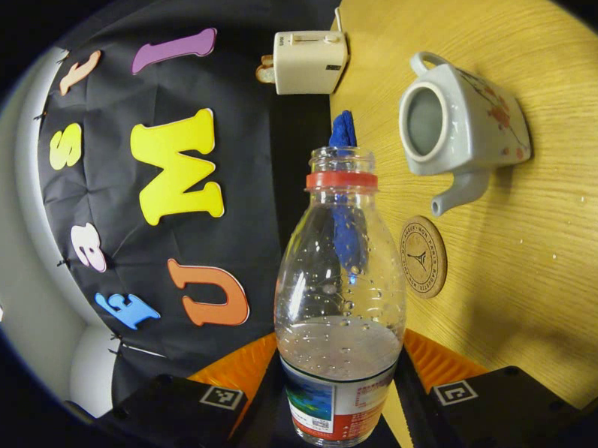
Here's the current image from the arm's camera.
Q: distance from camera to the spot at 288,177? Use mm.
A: 650 mm
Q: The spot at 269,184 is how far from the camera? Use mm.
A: 654 mm
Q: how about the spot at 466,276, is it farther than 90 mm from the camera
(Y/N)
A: Y
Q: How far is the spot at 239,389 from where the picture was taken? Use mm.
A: 71 mm
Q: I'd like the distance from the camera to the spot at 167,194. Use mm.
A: 671 mm
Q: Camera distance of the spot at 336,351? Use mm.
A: 79 mm
